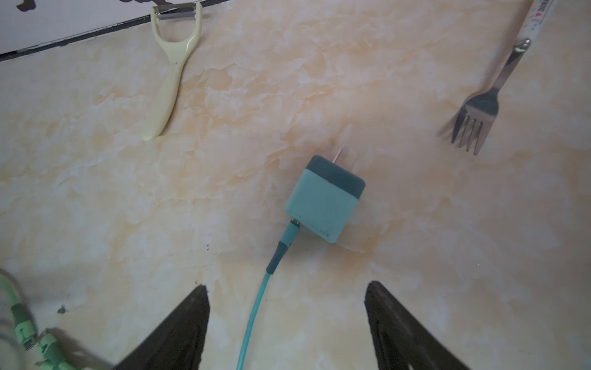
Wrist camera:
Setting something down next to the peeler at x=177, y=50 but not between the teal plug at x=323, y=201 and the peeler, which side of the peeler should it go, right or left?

left

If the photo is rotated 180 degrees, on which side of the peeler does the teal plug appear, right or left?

left

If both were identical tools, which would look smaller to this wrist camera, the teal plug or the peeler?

the peeler

